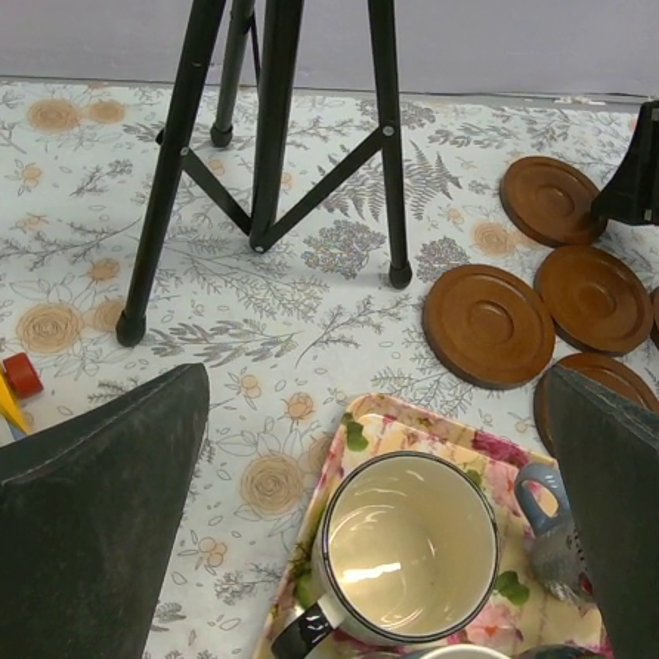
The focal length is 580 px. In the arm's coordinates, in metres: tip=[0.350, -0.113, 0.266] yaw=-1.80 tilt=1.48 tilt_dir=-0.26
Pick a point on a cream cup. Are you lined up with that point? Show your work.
Cream cup: at (410, 548)
Where the gripper would land if lowered vertically: (275, 564)
Offset right in the picture ≈ 0.080 m
Offset up in the picture ≈ 0.012 m
Picture right, in the arm's axes = (cos(yaw), sin(yaw)) = (cos(-1.80), sin(-1.80)) = (-0.227, -0.974)
Picture up, in the arm's axes = (-sin(yaw), cos(yaw)) = (0.974, -0.227)
Move = offset right × picture right + offset up × picture up = 0.080 × (-0.227, -0.974) + 0.012 × (0.974, -0.227) = (-0.006, -0.081) m
Target = tip + move = (0.350, -0.113) + (-0.006, -0.081) = (0.344, -0.194) m
Length of the move = √((-0.006)² + (-0.081)²) = 0.081 m
Lined up (within 0.02 m)? 0.081 ≥ 0.02, so no
